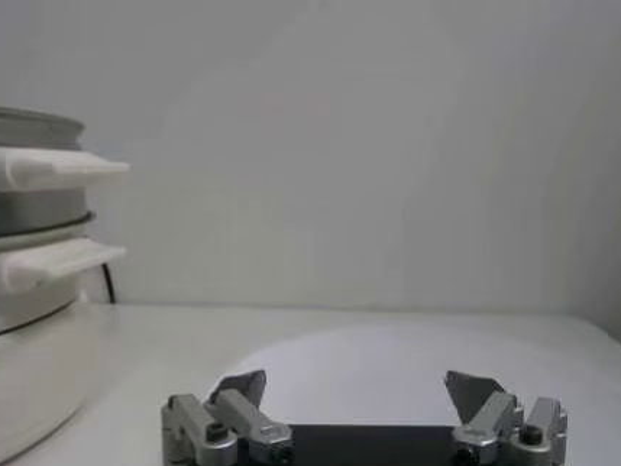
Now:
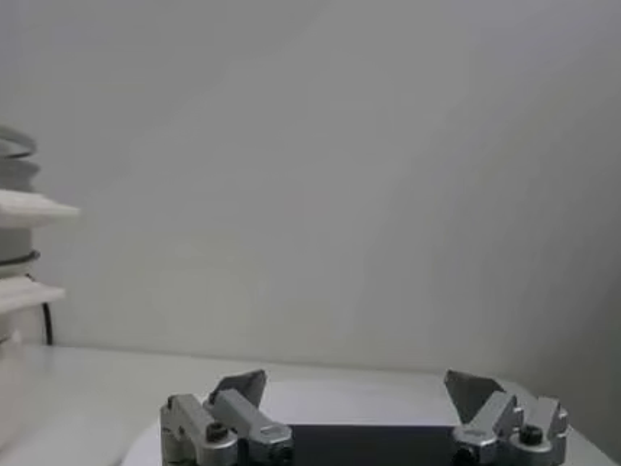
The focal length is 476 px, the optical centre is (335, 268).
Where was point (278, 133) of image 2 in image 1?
[321, 71]
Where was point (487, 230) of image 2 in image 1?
[550, 161]
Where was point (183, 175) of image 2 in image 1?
[225, 124]
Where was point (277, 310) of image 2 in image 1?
[330, 257]
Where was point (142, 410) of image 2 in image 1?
[208, 362]
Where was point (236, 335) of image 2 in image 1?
[291, 284]
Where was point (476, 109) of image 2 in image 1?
[538, 24]
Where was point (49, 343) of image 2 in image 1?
[112, 301]
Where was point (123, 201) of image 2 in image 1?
[168, 156]
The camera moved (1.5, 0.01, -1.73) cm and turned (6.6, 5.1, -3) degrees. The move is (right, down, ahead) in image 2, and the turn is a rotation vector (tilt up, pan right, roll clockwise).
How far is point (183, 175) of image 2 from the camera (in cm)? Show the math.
In image 1: (225, 124)
Lens distortion: small
Without the rotation = (225, 124) rotated by (-6.6, -5.1, 3) degrees = (189, 173)
Shift in x = 189 - 183 = 6 px, too small to triangulate
Estimated depth: about 61.6 cm
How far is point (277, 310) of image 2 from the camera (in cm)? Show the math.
In image 1: (330, 257)
Lens distortion: small
Without the rotation = (330, 257) rotated by (-6.6, -5.1, 3) degrees = (286, 311)
Shift in x = 286 - 277 = 9 px, too small to triangulate
Estimated depth: about 64.0 cm
